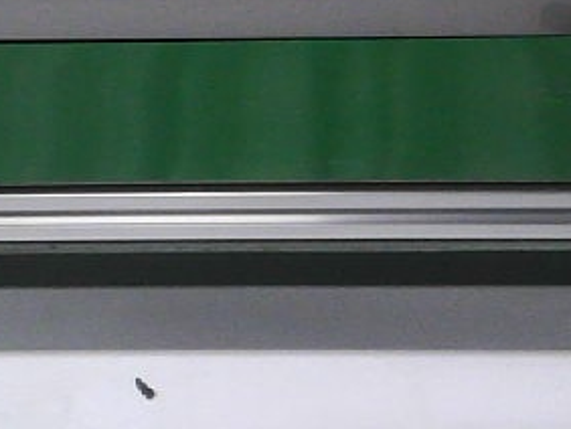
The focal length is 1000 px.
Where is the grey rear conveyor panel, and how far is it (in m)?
(17, 7), 0.689 m
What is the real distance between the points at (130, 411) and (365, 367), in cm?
8.8
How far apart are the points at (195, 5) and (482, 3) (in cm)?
19.6
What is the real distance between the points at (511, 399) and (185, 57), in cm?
21.8
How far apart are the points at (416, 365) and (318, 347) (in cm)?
3.8
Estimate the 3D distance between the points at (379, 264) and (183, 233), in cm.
10.3
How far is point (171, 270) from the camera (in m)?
0.433
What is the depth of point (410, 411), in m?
0.350
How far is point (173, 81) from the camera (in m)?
0.450
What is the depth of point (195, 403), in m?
0.355
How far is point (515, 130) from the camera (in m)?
0.393
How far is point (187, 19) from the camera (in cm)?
69.2
